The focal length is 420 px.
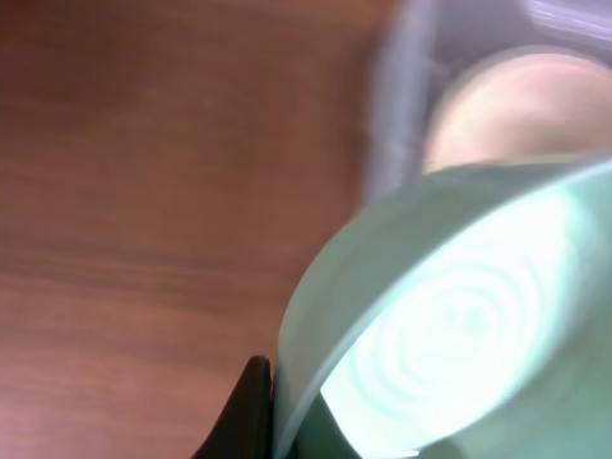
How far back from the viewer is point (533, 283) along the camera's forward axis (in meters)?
0.121

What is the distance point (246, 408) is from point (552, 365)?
11.3 centimetres

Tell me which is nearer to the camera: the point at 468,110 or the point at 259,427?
the point at 259,427

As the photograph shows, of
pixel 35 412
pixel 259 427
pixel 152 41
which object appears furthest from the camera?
pixel 152 41

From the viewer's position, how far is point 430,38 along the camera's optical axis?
38.3 centimetres

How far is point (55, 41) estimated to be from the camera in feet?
1.132

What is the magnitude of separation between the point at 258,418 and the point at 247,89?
34.6 cm

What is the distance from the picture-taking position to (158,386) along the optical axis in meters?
0.327

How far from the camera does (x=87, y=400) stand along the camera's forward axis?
1.037 feet

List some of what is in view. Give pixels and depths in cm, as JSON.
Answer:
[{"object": "container", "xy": [394, 103], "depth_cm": 39.0}, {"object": "mint bowl", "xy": [483, 318], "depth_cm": 12.1}]

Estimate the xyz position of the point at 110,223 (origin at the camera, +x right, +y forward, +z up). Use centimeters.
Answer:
(-16.3, 33.5, 0.5)

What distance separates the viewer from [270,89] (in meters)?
0.374

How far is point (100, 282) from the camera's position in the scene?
1.077 feet

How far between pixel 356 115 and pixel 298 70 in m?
0.067

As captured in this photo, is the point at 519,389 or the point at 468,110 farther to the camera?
the point at 468,110

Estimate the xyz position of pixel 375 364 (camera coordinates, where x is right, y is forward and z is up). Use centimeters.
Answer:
(1.9, 11.7, -3.8)

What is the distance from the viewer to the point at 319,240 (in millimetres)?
366

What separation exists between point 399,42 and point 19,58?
0.341 meters
